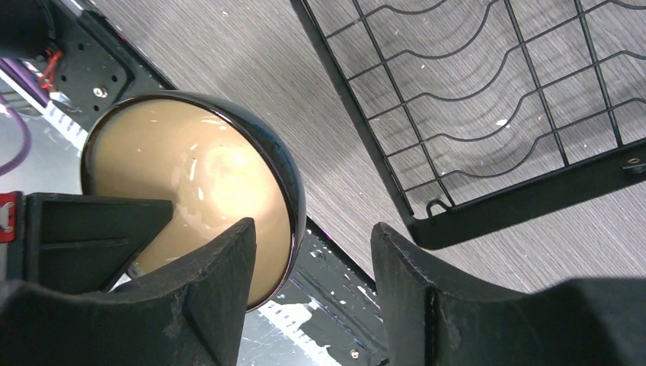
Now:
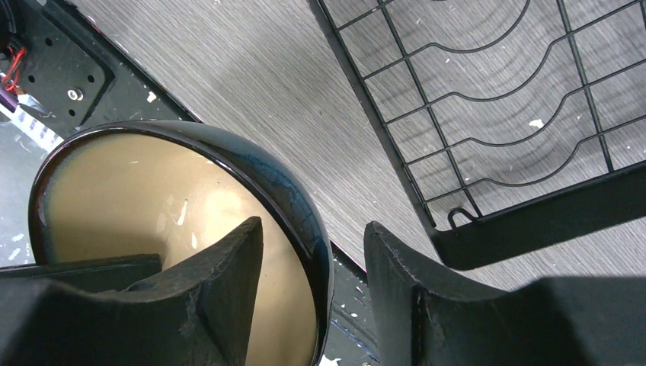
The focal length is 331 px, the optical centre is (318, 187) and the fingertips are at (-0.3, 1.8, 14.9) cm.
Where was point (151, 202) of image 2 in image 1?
[168, 159]
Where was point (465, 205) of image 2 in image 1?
[442, 197]
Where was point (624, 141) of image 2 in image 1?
[581, 140]
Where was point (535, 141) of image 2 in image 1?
[502, 138]
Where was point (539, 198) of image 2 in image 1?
[506, 189]
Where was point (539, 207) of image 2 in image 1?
[506, 196]
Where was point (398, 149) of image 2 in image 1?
[378, 143]
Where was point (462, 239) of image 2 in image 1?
[436, 225]
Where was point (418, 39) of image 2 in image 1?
[397, 47]
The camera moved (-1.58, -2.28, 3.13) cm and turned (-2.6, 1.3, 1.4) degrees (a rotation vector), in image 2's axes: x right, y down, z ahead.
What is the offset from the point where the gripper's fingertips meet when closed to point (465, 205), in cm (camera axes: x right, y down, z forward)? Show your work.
In image 1: (442, 197)
Lens distortion: small
With the camera's turn undone = (442, 197) rotated by (2.6, -1.3, -1.4) degrees = (434, 179)
Shift in x = 434 - 465 = -31 px
Pixels from centre = 434 - 318 = 116 px
Depth = (focal length * move right - pixels from centre * move ahead) / shift = (331 * (-1.58) - 116 * 3.13) / (-31) = (-522.98 - 363.08) / (-31) = -886.06 / (-31) = 28.6 cm
Right of the camera = (x - centre x) * depth / focal length = (465 - 318) * 28.6 / 331 = 12.7 cm
Down from the camera = (y - centre y) * depth / focal length = (205 - 187) * 28.6 / 331 = 1.6 cm
Offset = (right, down, depth) - fingertips = (12.7, 1.6, 28.6) - (-0.3, 1.8, 14.9) = (13.0, -0.2, 13.7) cm
If I closed now, would that point be between the fingertips? no
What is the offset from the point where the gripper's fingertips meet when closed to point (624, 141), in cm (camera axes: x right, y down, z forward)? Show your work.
In image 1: (581, 140)
Lens distortion: small
With the camera's turn undone = (581, 140) rotated by (2.6, -1.3, -1.4) degrees = (570, 119)
Shift in x = 570 - 624 = -54 px
Pixels from centre = 570 - 318 = 252 px
Depth = (focal length * move right - pixels from centre * move ahead) / shift = (331 * (-1.58) - 252 * 3.13) / (-54) = (-522.98 - 788.76) / (-54) = -1311.74 / (-54) = 24.3 cm
Right of the camera ≈ 22.8 cm
Down from the camera ≈ -3.4 cm
Offset = (right, down, depth) - fingertips = (22.8, -3.4, 24.3) - (-0.3, 1.8, 14.9) = (23.1, -5.2, 9.4) cm
If I closed now, would that point be between the fingertips? no
